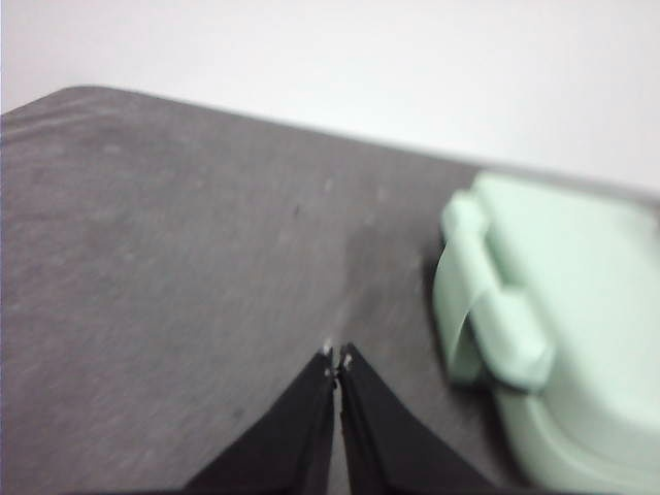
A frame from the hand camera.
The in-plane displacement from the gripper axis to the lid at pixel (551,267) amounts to 13 cm right and 4 cm down.
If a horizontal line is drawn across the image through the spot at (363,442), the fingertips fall above it.
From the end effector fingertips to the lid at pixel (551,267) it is 21 cm.
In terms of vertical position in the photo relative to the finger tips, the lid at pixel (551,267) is further up.
